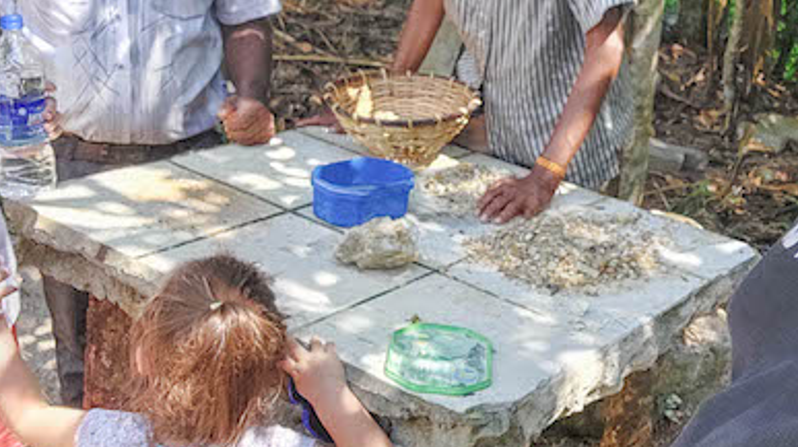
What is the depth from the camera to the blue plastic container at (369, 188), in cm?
266.2
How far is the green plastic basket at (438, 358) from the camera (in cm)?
203.1
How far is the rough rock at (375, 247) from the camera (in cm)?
243.2
